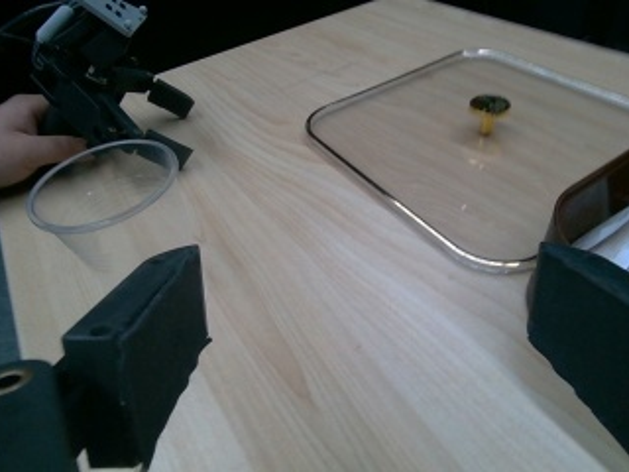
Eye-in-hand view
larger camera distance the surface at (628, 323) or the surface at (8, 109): The surface at (8, 109)
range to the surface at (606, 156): 0.32m
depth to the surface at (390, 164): 0.35m
